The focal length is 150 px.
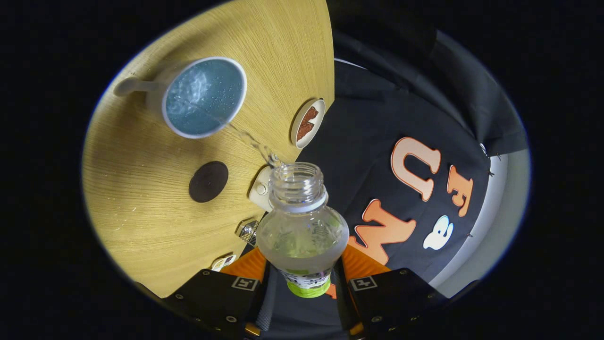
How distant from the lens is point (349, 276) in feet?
0.254

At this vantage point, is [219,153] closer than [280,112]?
Yes

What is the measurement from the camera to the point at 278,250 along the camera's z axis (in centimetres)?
8.8

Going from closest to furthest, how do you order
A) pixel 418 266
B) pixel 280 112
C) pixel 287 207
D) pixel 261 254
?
1. pixel 287 207
2. pixel 261 254
3. pixel 280 112
4. pixel 418 266

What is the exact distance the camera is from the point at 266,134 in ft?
1.250

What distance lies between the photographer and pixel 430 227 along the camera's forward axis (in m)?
0.577

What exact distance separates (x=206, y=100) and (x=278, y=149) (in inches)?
13.82

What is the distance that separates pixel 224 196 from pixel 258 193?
0.301 ft

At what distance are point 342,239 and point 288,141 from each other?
473 millimetres

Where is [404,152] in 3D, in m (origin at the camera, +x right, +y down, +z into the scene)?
(0.496, -0.138, 0.662)

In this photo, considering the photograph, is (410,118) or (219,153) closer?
(219,153)

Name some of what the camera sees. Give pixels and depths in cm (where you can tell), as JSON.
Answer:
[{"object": "plastic bottle", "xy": [302, 222], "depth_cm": 8.9}, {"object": "thin clear stream", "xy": [255, 144]}, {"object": "cup", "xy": [200, 97], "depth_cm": 13.3}, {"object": "small white dish", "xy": [307, 123], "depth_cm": 53.0}, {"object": "coaster", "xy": [208, 181], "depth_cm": 27.1}, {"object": "table", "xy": [141, 188]}]

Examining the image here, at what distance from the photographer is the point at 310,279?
0.100 meters

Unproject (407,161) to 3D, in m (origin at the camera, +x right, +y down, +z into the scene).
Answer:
(0.508, -0.085, 0.653)

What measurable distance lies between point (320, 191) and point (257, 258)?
8.1 cm

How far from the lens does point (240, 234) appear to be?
47.1 cm

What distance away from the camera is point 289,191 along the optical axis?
0.080 metres

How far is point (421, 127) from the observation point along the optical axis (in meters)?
0.670
